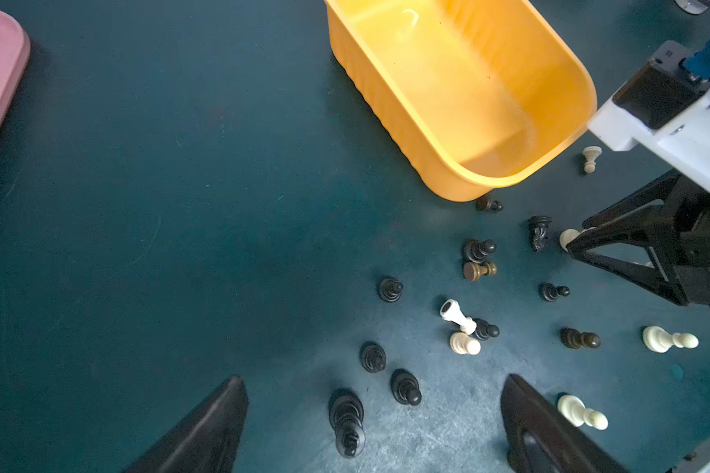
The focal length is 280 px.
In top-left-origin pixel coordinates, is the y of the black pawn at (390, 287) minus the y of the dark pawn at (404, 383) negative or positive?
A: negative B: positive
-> A: negative
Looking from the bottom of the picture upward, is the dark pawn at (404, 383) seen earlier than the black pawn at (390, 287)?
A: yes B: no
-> A: yes
